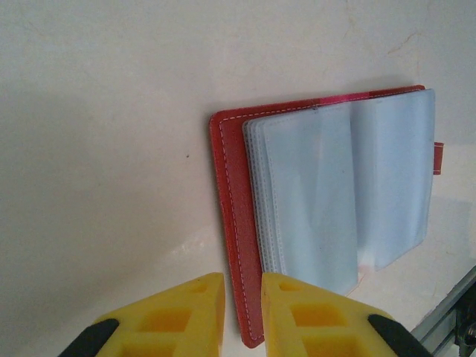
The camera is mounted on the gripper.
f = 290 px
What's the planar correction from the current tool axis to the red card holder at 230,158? Left by 0.2 in / up by 1.2 in
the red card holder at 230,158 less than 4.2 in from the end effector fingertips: Yep
